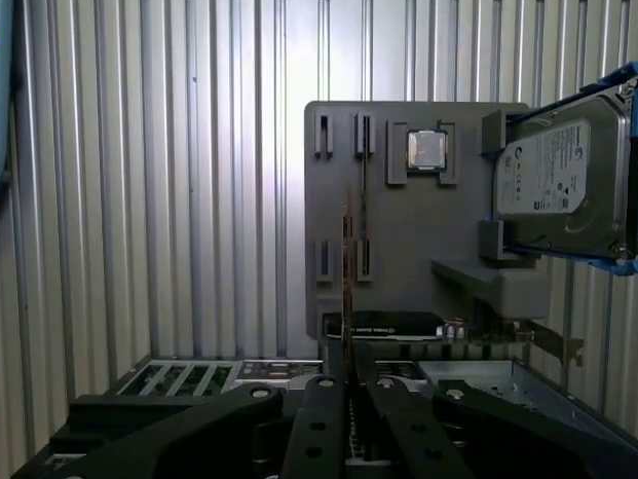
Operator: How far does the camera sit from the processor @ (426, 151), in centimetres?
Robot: 35.4
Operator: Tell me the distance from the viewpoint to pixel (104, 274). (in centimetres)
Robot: 37.2
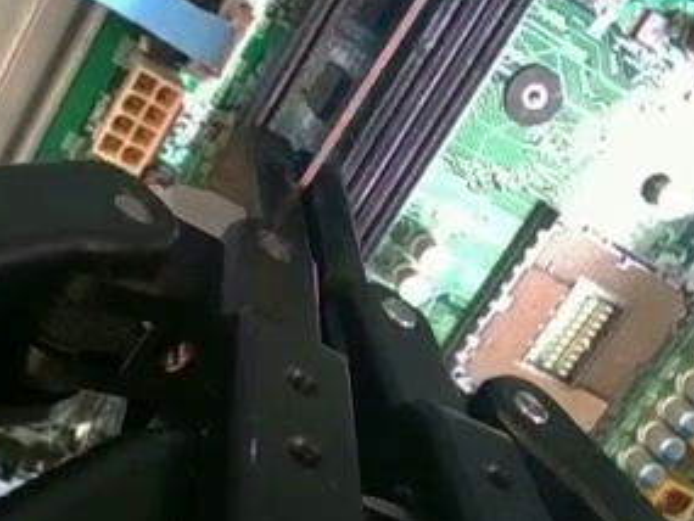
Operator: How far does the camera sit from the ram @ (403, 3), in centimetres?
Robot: 17.7
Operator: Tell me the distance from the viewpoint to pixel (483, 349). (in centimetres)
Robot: 21.1
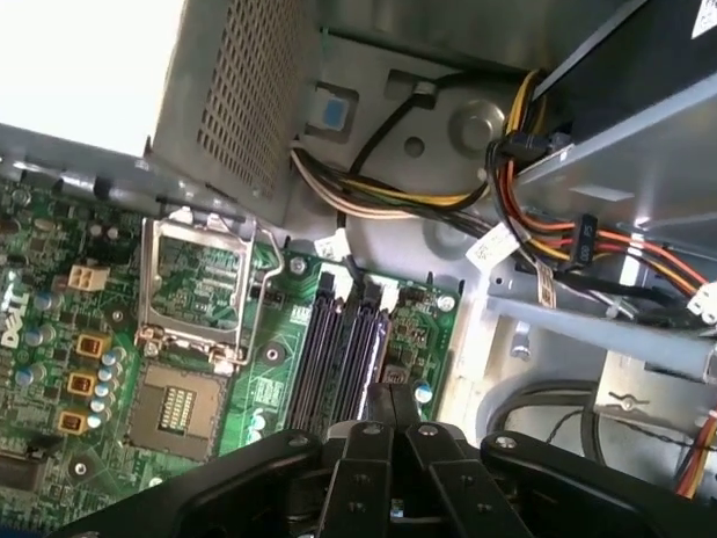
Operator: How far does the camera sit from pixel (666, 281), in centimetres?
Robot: 22.3
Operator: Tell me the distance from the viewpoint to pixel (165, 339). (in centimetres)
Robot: 20.6
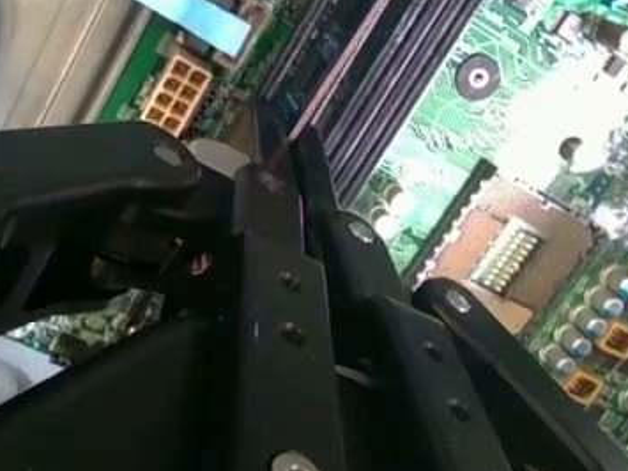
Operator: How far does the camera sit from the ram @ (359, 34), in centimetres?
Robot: 16.2
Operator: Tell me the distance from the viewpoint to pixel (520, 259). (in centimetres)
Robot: 20.6
